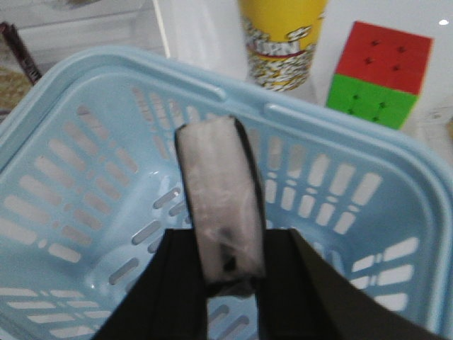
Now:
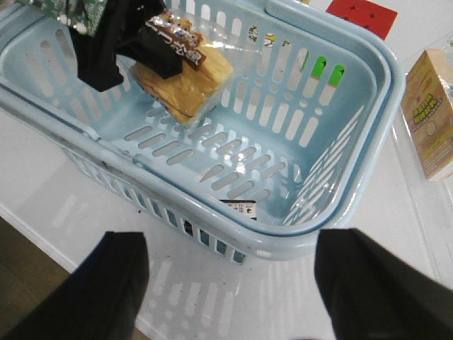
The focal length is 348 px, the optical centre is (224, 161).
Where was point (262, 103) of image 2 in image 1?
[282, 192]
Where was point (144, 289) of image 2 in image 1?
on the gripper
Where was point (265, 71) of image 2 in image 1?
[278, 167]
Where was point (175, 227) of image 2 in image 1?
out of view
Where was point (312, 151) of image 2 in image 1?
[351, 240]
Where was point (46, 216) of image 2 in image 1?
out of view
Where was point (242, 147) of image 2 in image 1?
hidden
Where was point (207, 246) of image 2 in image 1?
out of view
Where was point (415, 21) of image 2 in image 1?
out of view
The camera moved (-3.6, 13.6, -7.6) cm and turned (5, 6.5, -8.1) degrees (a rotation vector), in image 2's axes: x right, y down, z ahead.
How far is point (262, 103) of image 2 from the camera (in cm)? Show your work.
Match in image 1: (282, 192)
Lens distortion: small
Corrected for the turn = (282, 192) rotated by (-5, -6.5, 8.1) degrees = (236, 227)
Parallax in y = 227 - 103 = 124 px
Pixels from centre = 227 - 161 = 66 px
Depth = (focal length * move down - pixels from centre * move ahead) / parallax = (348 * 13.6 - 66 * (-7.6)) / 124 = (4732.8 - (-501.6)) / 124 = 5234.4 / 124 = 42.2 cm
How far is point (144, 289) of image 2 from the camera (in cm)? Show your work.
Match in image 1: it moves with the camera, so can't triangulate
Depth by eye ≈ 10.8 cm
